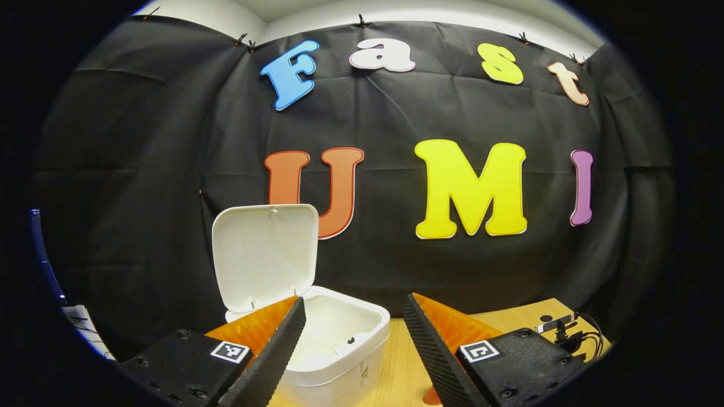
- What depth does the camera see the surface at (x=238, y=78) at?
- approx. 623 mm
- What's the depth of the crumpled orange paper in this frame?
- There isn't a crumpled orange paper in this view.
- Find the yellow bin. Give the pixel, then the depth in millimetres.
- I can't answer that: there isn't a yellow bin in the photo.
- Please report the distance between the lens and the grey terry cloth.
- No grey terry cloth in view, so I can't say.
- camera to the surface at (x=237, y=270) distance pls
- approx. 240 mm
- Depth-wise, which is further back, the surface at (x=363, y=130) or the garbage bin?
- the surface at (x=363, y=130)
